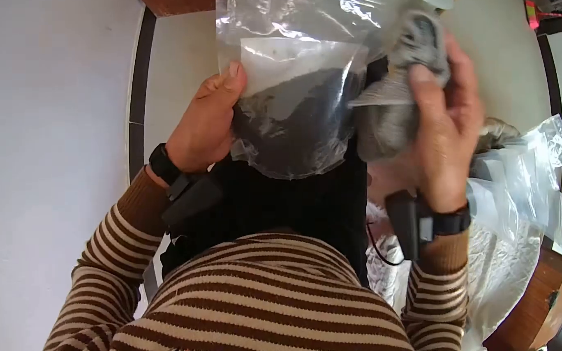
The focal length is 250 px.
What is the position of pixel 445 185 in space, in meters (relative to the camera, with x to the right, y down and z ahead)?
(0.150, 0.004, 0.196)

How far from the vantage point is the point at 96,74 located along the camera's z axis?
643mm

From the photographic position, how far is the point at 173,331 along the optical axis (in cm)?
14.7

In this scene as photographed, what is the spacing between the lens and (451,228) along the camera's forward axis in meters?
0.206

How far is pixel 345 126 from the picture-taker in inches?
11.34

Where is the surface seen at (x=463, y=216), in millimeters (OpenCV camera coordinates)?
(183, 35, 203)

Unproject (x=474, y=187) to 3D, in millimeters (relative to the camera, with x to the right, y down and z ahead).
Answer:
(450, 12, 461)

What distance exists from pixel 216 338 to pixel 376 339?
0.448 feet

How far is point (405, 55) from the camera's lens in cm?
17.1

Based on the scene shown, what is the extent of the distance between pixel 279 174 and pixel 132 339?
9.43 inches

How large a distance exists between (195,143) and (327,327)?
0.686ft

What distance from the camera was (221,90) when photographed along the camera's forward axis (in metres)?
0.237

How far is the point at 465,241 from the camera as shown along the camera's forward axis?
0.700 ft

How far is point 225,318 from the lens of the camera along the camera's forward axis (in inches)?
6.45

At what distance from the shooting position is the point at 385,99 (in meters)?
0.198
